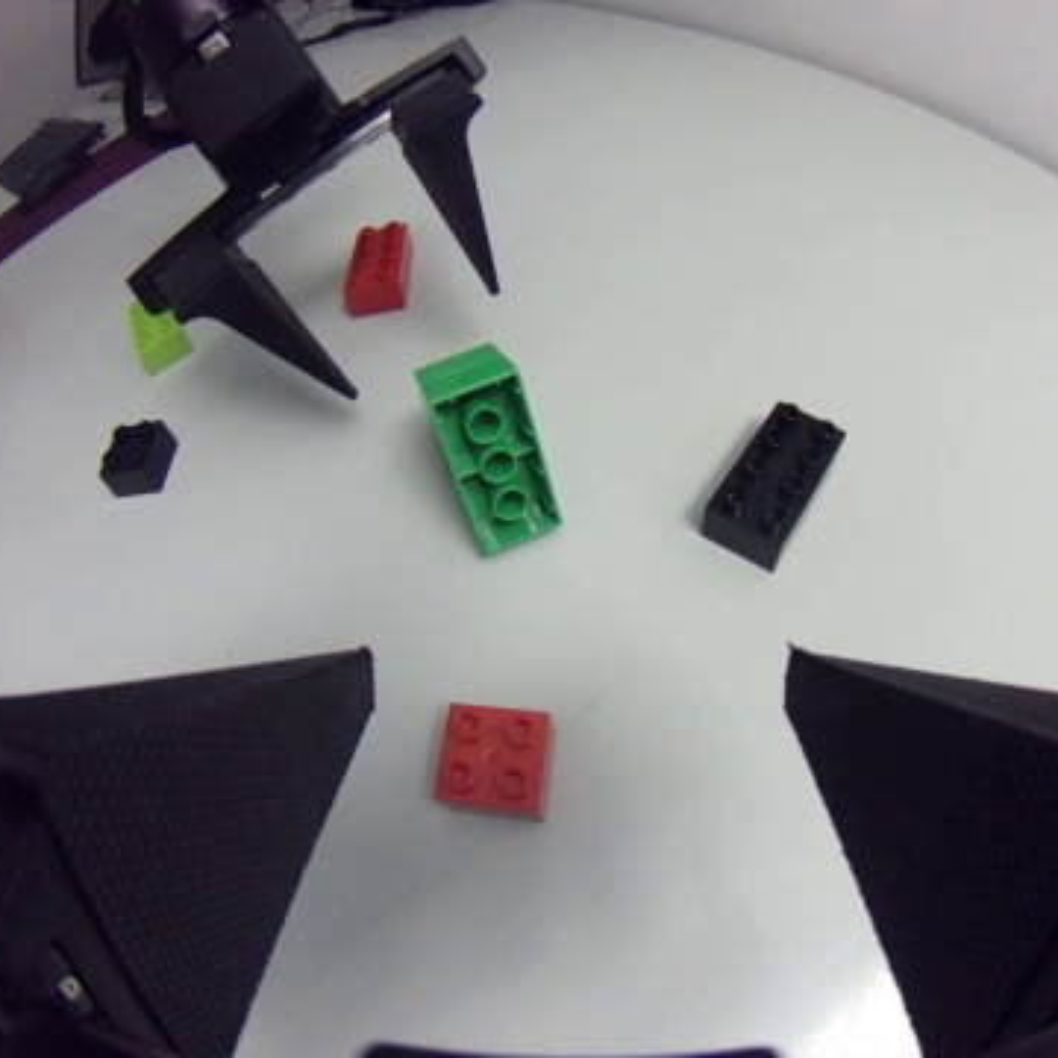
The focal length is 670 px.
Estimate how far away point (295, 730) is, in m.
0.08
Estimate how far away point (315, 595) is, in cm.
24.1
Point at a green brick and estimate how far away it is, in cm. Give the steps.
Position in the image: (468, 383)
Endpoints: (449, 463), (535, 432)
Apparent size = √((535 − 449)² + (463 − 432)²) = 91 px
Physical size ≈ 3.1 cm
Distance = focal length × physical size / apparent size = 670 × 3.1 / 91 = 22.8 cm
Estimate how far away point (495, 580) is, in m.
0.24
